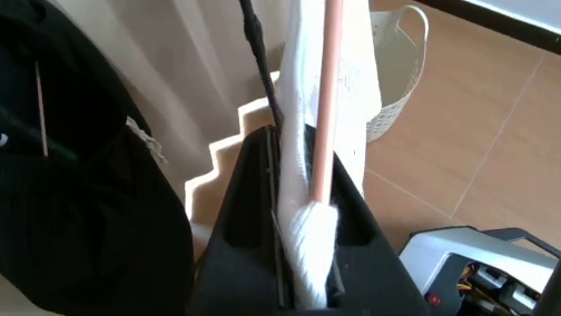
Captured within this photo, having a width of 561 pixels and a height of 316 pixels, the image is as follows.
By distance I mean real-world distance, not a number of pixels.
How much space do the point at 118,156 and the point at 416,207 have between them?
3.613 feet

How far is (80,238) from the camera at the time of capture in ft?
1.181

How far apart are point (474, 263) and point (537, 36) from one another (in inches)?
38.86

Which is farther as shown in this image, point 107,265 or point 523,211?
point 523,211

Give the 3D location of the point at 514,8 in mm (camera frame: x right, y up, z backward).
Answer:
(889, 571, -1413)

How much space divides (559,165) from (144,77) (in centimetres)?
138.2

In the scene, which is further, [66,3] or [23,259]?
[66,3]

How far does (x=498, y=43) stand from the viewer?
59.85 inches

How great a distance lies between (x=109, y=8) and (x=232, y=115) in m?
0.747

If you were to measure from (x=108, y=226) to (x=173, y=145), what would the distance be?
2.516ft

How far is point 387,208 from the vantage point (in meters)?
1.310

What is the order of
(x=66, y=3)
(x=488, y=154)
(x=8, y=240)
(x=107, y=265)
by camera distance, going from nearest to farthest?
(x=8, y=240)
(x=107, y=265)
(x=66, y=3)
(x=488, y=154)

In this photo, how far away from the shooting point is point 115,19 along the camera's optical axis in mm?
728

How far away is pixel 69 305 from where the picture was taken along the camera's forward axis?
34.2 centimetres

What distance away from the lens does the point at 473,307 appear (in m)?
0.987

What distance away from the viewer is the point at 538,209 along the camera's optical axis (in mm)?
1240

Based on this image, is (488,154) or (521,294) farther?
(488,154)

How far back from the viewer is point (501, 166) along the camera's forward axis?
1.318 metres

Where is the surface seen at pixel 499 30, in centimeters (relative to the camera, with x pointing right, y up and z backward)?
(89.6, 52.4, -152.2)

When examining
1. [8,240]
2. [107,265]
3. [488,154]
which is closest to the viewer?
[8,240]

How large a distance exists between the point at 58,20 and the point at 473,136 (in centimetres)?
136.4

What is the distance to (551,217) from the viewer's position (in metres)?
1.225

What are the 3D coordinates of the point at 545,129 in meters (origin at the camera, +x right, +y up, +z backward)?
(0.954, 0.103, -1.349)
